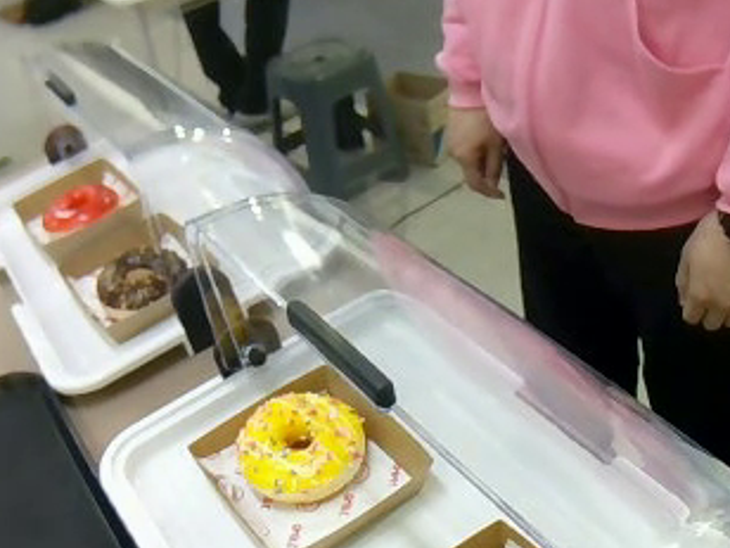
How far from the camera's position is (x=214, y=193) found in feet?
2.164

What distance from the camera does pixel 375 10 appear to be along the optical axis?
11.274 ft

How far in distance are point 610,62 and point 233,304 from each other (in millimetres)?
339

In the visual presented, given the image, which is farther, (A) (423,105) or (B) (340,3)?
(B) (340,3)

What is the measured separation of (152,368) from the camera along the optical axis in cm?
81.6

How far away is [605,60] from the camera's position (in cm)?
63.1

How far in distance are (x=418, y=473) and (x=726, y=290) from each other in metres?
0.275

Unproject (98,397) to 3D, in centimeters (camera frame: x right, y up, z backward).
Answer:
(-25.6, -11.2, -79.6)

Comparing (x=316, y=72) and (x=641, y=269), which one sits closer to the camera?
(x=641, y=269)

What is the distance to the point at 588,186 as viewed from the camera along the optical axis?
71.2 centimetres

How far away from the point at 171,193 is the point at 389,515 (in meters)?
0.301

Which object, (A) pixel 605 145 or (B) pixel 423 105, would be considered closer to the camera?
(A) pixel 605 145

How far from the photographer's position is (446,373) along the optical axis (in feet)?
2.217

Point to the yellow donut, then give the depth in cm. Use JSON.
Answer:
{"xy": [304, 444], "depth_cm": 62.4}

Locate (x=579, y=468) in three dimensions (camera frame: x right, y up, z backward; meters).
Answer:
(0.144, -0.129, -0.558)

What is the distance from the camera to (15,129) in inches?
123.93

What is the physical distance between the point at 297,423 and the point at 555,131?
12.48 inches

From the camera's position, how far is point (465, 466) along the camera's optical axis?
1.911 ft
